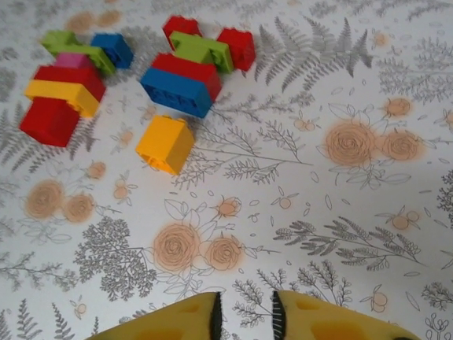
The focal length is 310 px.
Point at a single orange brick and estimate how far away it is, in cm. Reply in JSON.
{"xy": [164, 143], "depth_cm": 26.0}
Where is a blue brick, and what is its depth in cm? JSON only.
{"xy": [178, 93], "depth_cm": 27.6}
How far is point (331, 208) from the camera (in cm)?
24.8
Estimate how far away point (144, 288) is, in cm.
24.8
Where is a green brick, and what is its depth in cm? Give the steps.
Location: (200, 47)
Edge pixels: (169, 39), (231, 60)
Apparent size = √((231 - 169)² + (60 - 39)²) = 65 px
Real size ≈ 6.6 cm
Distance from the camera = focal length · real size / apparent size = 310 · 6.6 / 65 = 31.5 cm
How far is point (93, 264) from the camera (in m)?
0.262
